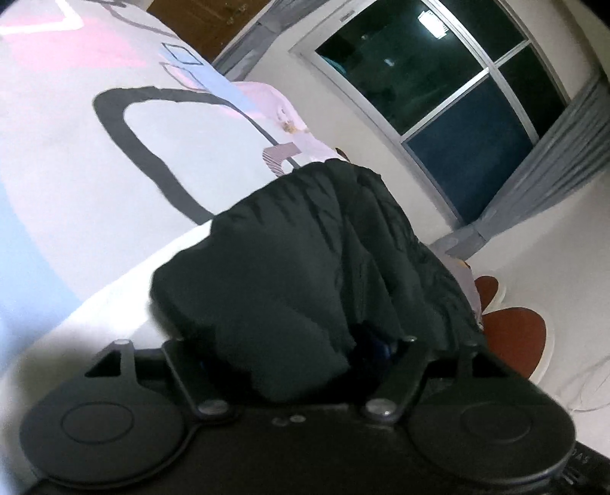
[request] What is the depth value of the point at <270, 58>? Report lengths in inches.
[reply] 54.5 inches
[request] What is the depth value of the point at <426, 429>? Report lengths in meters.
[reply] 0.050 meters
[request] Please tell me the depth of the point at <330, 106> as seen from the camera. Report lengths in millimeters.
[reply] 1500 millimeters
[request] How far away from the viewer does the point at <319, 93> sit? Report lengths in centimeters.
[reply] 146.7 centimeters
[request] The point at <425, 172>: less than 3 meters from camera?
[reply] yes
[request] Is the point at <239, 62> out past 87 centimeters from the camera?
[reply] yes
